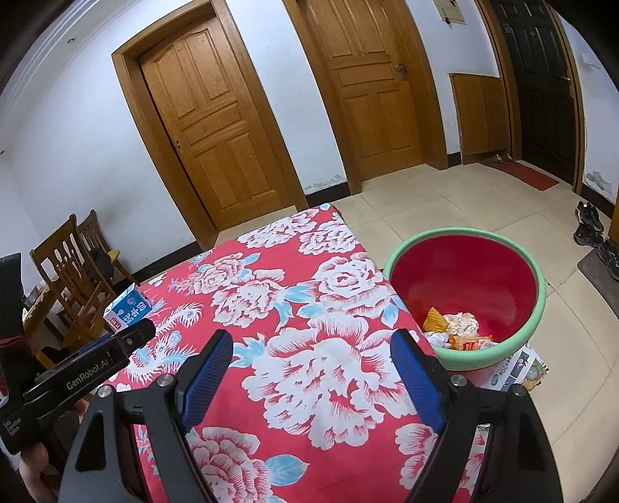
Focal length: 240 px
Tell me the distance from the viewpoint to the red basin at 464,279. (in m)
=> About 0.390 m.
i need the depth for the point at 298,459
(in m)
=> It's about 0.156 m away.
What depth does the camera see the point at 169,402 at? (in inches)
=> Roughly 2.5 in.
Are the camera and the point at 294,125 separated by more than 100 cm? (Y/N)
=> Y
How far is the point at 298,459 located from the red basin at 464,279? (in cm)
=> ~41.2 cm
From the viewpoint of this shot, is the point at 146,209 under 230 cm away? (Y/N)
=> Y
